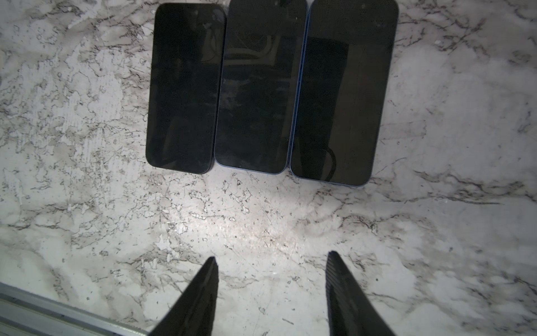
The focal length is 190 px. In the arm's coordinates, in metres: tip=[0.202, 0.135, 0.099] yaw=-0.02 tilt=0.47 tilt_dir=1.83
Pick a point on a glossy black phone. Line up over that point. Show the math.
Glossy black phone: at (351, 29)
Where the gripper would land: (272, 215)
Gap right in the image ≈ 0.068 m
Gap up in the image ≈ 0.152 m
Image right, in the arm's axes = (cos(yaw), sin(yaw)) = (cos(-0.02), sin(-0.02)) = (1.000, -0.020)
Image up, in the arm's axes = (-sin(yaw), cos(yaw)) = (0.020, 1.000)
Move = gap right × image right + gap up × image up = 0.068 × (1.000, -0.020) + 0.152 × (0.020, 1.000) = (0.071, 0.151) m
New position = tip + move = (0.202, 0.135) + (0.071, 0.151) = (0.273, 0.286) m
Length of the move = √(0.071² + 0.151²) = 0.167 m
Lined up before moving (within 0.02 m)? 0.167 ≥ 0.02, so no
